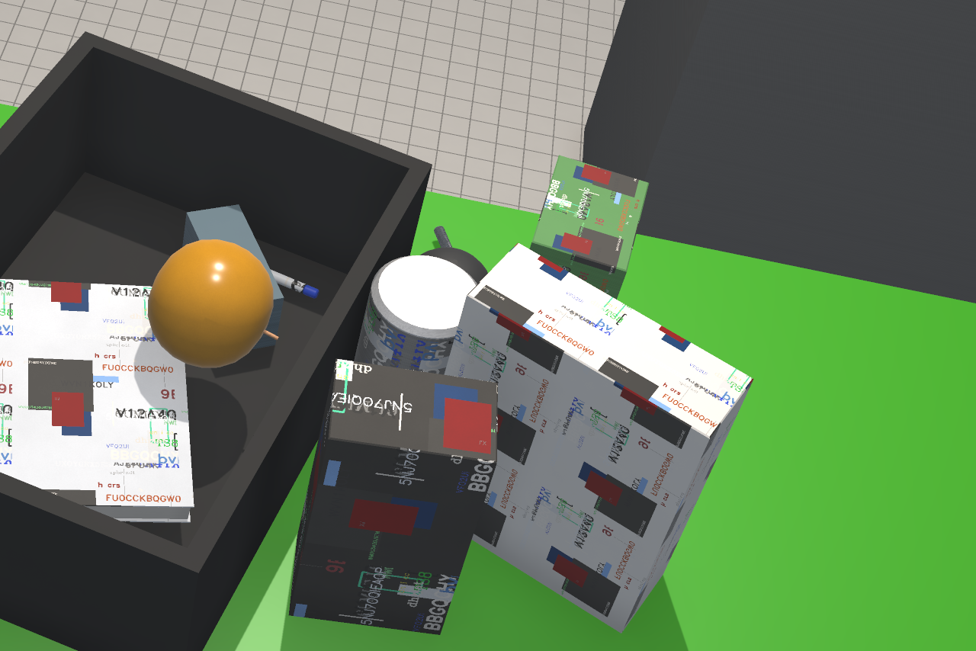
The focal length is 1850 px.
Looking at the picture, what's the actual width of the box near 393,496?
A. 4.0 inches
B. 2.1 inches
A. 4.0 inches
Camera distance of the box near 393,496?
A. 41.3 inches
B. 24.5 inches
A. 41.3 inches
